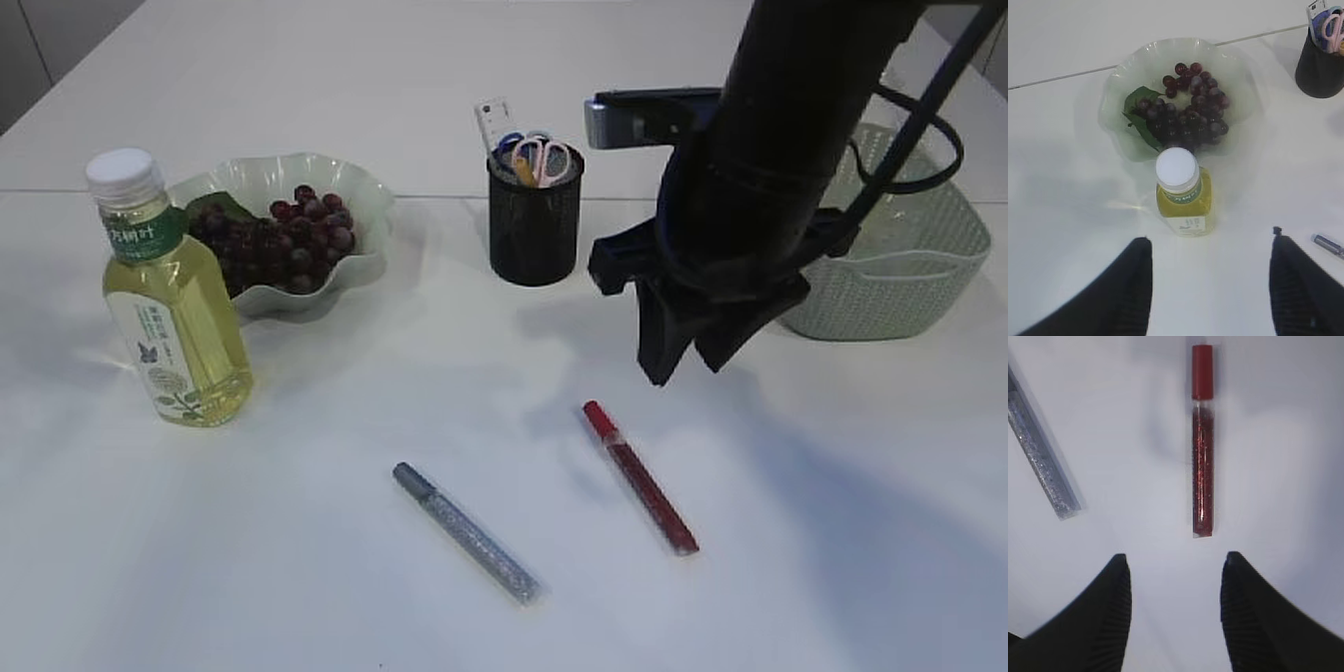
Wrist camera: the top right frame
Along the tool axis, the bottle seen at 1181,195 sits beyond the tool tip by 21.7 centimeters.
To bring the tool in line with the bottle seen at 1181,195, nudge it left.
